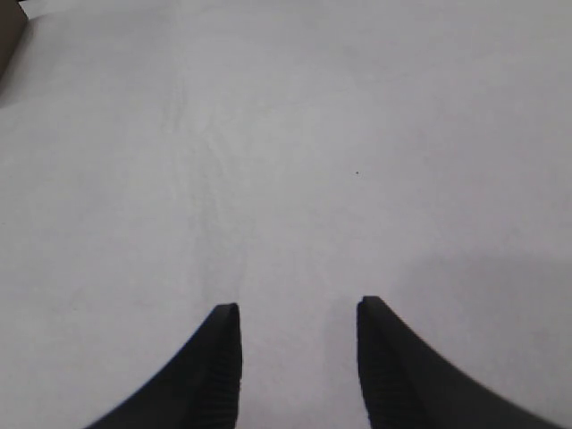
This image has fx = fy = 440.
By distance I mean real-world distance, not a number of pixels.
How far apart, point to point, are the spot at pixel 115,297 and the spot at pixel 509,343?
roughly 19.3 cm
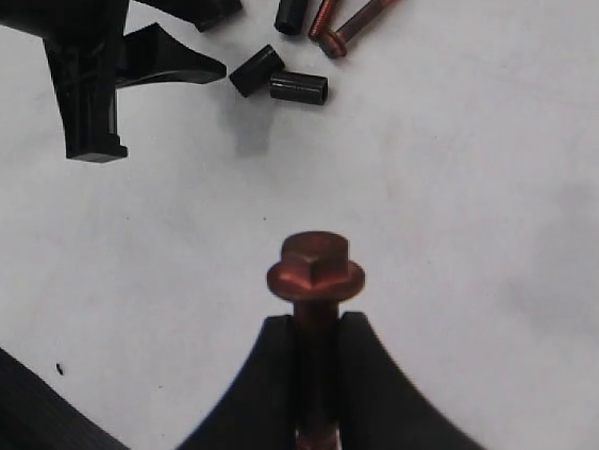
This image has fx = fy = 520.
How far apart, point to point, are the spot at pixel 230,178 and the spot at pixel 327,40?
roughly 10.6 cm
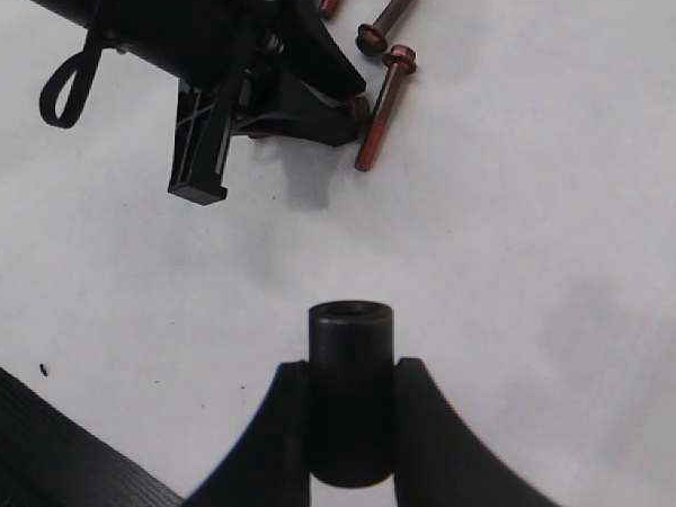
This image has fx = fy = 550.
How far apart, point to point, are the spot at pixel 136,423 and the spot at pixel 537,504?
roughly 28.7 cm
